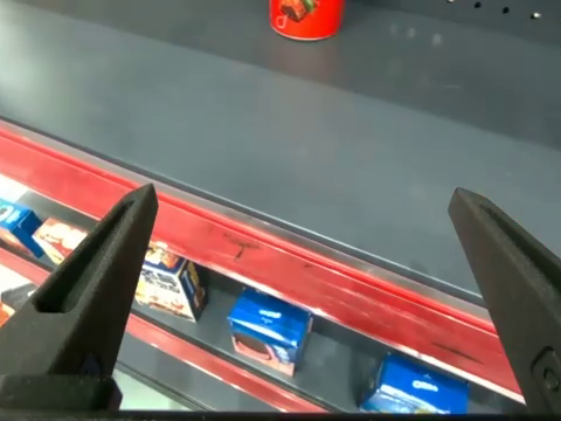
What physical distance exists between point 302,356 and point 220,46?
0.416 meters

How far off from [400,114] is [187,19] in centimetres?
24.2

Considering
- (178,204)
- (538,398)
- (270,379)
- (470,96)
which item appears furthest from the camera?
(270,379)

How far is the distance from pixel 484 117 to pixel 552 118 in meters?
0.062

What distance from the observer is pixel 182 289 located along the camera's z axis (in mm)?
527

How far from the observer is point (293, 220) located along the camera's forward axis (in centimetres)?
25.6

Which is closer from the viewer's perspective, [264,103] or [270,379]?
[264,103]

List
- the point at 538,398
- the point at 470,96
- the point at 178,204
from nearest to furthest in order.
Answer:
the point at 538,398
the point at 178,204
the point at 470,96

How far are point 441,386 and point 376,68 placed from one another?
343 mm

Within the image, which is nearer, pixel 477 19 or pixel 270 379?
pixel 477 19

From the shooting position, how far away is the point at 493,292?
102mm

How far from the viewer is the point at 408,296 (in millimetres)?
247

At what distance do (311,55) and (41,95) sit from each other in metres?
0.240

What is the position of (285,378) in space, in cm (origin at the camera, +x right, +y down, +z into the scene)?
(0.6, 24.4, 55.5)

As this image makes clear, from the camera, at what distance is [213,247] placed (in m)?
0.288

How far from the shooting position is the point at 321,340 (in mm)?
584

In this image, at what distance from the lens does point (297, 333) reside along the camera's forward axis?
1.527 ft

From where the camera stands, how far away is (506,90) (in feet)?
1.162

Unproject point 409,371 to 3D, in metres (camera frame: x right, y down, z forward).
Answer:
(0.144, 0.181, 0.429)

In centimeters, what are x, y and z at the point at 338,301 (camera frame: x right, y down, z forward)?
(4.0, 6.4, 27.1)

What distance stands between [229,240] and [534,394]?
8.44 inches

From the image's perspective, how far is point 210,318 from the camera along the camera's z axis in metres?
0.608

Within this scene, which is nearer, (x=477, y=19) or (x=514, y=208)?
(x=514, y=208)
